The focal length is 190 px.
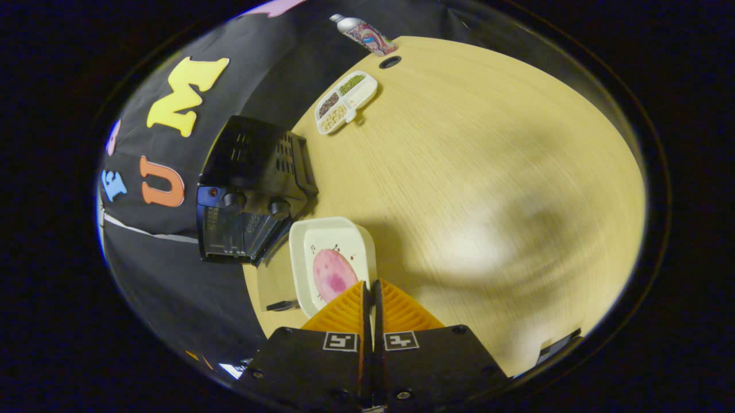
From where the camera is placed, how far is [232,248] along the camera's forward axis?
15.90 inches

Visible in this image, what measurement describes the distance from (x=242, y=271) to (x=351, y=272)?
0.83 meters

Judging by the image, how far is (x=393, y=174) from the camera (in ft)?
0.69

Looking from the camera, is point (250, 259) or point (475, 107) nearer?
point (475, 107)

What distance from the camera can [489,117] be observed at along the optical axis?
13.8 centimetres

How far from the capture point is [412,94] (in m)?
0.21

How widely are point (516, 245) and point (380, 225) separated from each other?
14.8cm

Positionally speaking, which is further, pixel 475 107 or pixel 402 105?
pixel 402 105

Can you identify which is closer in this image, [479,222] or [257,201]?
[479,222]

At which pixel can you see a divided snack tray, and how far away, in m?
(346, 101), 0.284 m

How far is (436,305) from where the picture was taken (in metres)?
0.15

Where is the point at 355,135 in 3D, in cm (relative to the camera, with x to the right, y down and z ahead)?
(-2.1, -13.7, 27.0)

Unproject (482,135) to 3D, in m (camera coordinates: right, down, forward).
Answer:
(0.114, -0.086, 0.144)

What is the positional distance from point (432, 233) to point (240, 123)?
40.6 cm

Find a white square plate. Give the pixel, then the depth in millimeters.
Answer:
(298,246), 237 millimeters

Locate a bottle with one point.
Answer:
[362,28]

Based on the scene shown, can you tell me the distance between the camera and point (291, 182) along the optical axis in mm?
277

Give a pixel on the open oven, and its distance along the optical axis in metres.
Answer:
(252, 183), 0.219 metres

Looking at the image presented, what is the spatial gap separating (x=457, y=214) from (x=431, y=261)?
5.6 centimetres

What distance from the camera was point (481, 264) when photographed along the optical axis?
5.19 inches

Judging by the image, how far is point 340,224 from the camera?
0.590 ft
